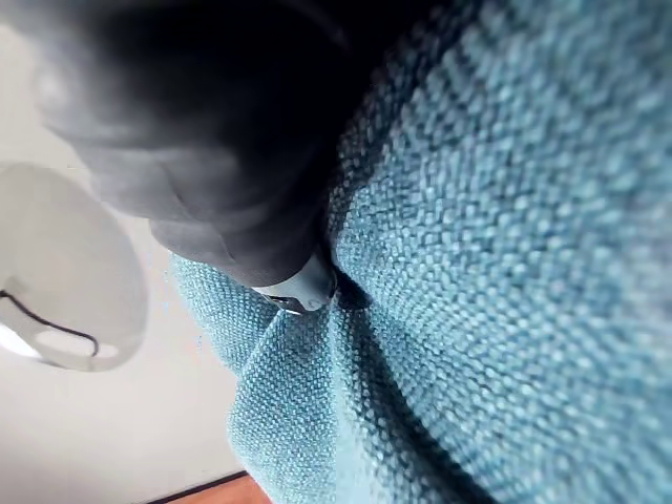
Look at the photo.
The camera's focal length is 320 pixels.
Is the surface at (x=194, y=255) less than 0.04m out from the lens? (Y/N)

N

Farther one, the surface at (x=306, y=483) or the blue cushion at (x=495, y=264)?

The surface at (x=306, y=483)

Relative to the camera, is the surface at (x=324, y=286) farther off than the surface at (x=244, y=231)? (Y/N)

Y

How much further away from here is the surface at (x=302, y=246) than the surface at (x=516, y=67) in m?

0.032m

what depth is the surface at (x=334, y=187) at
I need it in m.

0.069m

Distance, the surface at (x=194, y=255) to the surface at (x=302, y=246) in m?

0.024m

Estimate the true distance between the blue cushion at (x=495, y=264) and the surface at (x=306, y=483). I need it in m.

0.095m

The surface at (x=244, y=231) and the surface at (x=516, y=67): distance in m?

0.052m

